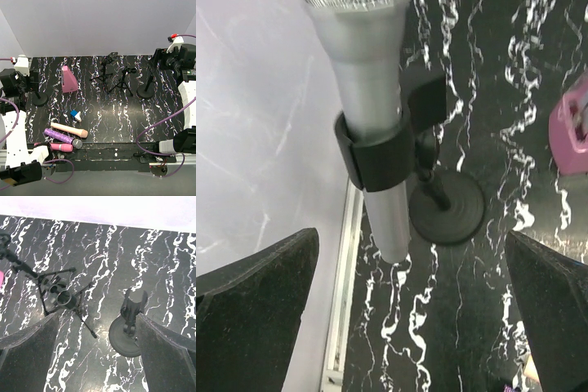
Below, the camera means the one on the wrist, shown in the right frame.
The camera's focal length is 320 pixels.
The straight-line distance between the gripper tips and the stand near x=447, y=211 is twelve inches.
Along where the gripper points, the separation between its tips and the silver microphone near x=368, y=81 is two inches.
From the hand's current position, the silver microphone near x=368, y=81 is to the left.
